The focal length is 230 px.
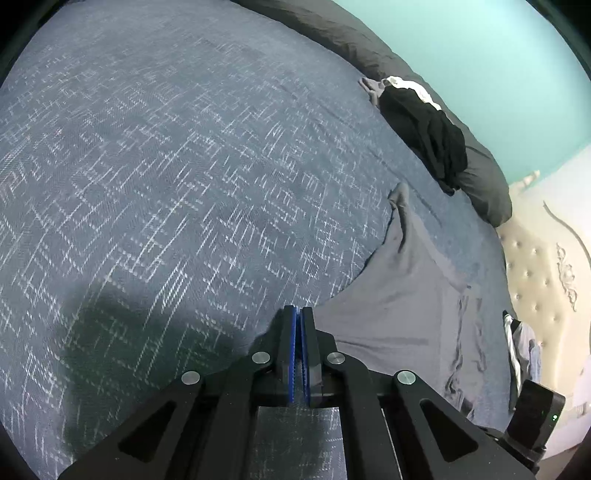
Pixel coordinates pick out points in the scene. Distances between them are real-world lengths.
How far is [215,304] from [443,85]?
1264mm

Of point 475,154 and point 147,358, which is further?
point 475,154

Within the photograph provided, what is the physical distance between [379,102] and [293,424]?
64.5 centimetres

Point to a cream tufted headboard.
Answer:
(535, 273)

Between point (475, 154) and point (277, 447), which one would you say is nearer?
point (277, 447)

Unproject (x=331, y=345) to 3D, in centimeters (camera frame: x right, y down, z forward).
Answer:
(1.4, 3.8, 9.0)

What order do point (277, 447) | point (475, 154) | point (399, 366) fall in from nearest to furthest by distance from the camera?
point (277, 447), point (399, 366), point (475, 154)

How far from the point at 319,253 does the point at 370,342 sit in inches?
2.99

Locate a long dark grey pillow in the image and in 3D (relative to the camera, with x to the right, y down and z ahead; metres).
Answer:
(476, 181), at (0.830, -0.333, 0.791)

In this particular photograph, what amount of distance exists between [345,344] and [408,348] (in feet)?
0.276

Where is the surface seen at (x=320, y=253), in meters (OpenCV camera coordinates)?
(0.015, 0.000, 0.154)

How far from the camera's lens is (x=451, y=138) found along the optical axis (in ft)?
1.738

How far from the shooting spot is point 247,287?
0.113 meters

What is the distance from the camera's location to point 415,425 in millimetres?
43

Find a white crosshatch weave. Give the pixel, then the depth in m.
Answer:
(166,184), 0.100 m

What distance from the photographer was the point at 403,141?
465 mm

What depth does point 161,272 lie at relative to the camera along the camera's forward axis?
3.40 inches

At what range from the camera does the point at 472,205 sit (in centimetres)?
89.1

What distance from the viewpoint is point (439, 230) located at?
0.355m

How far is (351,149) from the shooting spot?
9.65 inches
